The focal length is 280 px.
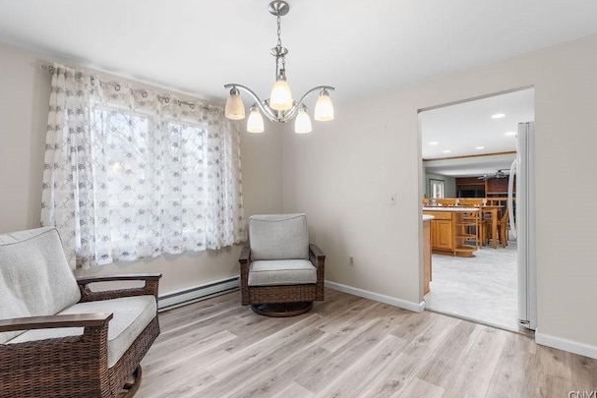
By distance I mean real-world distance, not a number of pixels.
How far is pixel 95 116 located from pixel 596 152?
3932 mm

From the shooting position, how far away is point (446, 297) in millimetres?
3216

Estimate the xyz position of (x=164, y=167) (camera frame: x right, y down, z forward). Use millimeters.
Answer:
(-1397, -328, 2840)

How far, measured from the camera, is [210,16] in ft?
5.73

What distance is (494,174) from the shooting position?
1172cm

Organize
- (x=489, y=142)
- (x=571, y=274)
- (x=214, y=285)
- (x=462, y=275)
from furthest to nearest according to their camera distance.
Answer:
(x=489, y=142) > (x=462, y=275) > (x=214, y=285) > (x=571, y=274)

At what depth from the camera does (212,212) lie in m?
3.19

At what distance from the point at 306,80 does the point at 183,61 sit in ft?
3.73

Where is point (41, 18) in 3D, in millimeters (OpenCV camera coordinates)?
(-1666, -1173, 1744)

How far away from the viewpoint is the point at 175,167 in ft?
9.57

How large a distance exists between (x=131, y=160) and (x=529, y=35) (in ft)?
11.2

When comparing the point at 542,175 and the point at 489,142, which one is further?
the point at 489,142

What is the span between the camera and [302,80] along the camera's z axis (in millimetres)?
2738

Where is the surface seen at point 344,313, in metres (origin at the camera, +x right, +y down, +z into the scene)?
(0.46, 1.16, 2.79)

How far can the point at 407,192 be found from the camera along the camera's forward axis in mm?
2890

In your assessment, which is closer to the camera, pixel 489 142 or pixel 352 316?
pixel 352 316

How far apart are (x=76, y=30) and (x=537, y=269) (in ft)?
12.7

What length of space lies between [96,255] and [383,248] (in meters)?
2.81

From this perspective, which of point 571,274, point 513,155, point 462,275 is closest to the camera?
point 571,274

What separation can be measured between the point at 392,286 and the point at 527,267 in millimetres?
1173

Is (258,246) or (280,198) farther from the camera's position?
(280,198)

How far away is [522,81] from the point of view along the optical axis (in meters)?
2.26

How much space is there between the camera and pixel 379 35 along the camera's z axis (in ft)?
6.54
